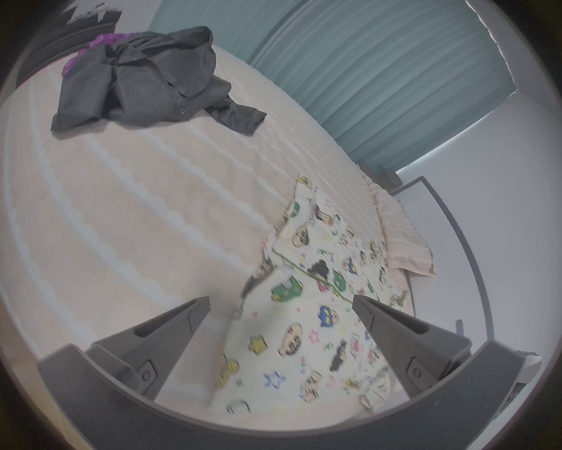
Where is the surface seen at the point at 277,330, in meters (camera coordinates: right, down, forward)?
(-0.003, 0.133, 0.168)

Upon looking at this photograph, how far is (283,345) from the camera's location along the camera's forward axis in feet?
0.53

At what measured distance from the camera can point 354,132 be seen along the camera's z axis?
1.19 m

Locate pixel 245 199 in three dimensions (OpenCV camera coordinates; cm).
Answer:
(-5.3, -3.9, 23.0)

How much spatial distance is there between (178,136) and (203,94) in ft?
0.34

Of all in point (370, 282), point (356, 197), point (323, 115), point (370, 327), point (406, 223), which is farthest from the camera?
point (323, 115)

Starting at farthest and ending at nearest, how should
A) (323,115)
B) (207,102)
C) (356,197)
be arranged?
(323,115) > (356,197) > (207,102)

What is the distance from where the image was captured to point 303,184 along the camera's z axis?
34.4 cm

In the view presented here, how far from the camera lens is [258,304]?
0.563ft

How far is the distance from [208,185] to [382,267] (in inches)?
24.50

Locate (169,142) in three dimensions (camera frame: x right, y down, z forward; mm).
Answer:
(-167, -125, 182)

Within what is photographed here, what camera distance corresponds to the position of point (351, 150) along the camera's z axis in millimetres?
1337

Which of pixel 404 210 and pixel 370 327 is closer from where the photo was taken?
pixel 370 327

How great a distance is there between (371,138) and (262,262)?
160.7 cm

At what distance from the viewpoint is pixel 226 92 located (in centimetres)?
26.2

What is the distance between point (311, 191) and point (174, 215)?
0.29m

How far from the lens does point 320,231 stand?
313 mm

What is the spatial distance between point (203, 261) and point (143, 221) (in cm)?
8.1

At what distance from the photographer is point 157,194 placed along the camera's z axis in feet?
0.48

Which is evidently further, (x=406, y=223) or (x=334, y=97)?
(x=334, y=97)

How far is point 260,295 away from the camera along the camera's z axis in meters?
0.18

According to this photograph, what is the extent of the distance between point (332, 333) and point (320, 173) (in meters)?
0.44

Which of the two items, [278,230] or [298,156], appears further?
[298,156]
